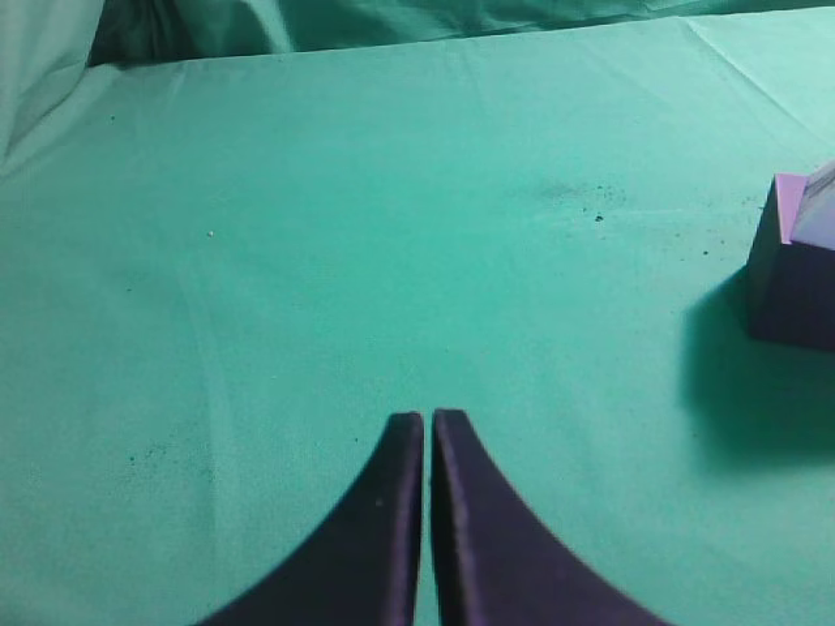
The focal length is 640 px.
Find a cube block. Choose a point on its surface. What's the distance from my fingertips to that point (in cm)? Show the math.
Where the fingertips would meet: at (429, 460), depth ≈ 12.0 cm
Cube block: at (792, 291), depth ≈ 29.8 cm
Forward = object depth − fingertip depth = 29.8 − 12.0 = 17.8 cm
Right of the fingertips ≈ 17.0 cm
Down from the fingertips ≈ -3.2 cm
Straight-line distance = √(forward² + right² + down²) = √(17.8² + 17.0² + (-3.2)²) = 24.8 cm
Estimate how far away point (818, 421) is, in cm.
28.0
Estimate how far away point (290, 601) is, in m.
0.063
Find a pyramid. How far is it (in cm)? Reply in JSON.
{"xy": [818, 210], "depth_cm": 29.1}
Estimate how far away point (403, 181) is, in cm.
46.3
